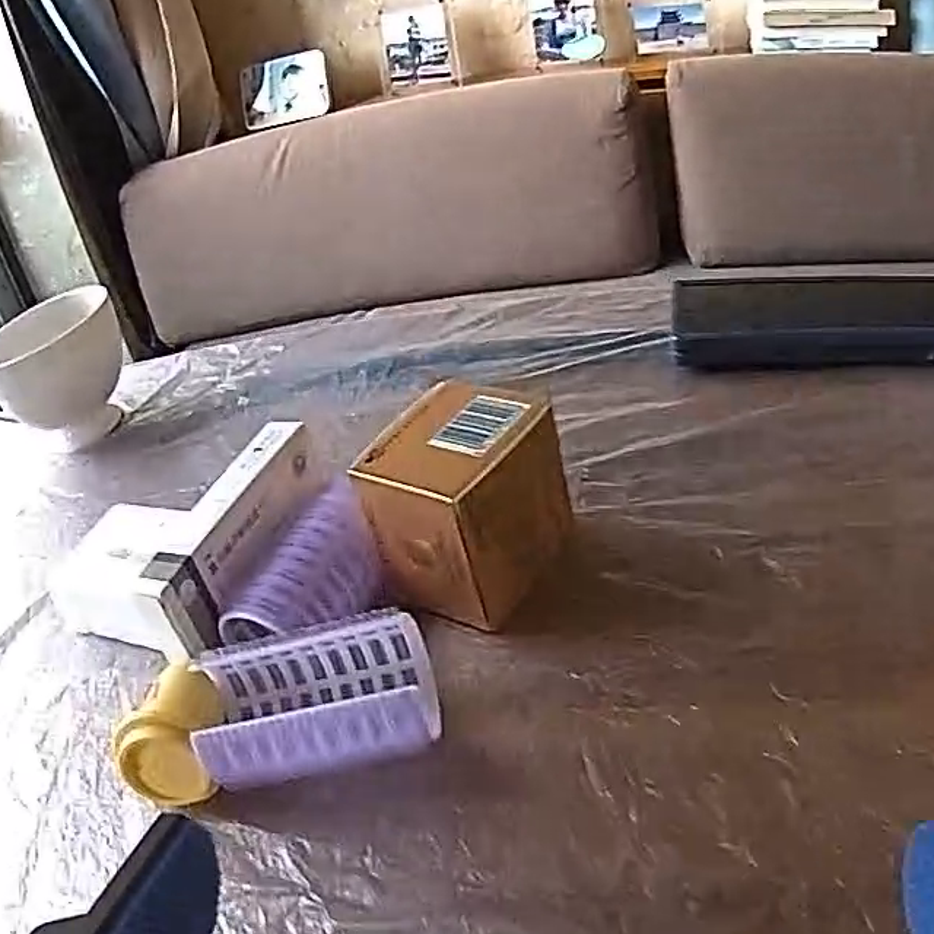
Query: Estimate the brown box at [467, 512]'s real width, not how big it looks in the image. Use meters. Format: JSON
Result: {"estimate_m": 0.068}
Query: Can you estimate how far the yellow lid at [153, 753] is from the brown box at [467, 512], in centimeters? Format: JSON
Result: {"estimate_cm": 12.1}
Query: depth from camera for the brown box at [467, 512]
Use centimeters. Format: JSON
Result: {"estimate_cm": 26.6}
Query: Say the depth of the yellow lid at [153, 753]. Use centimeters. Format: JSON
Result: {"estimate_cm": 24.7}
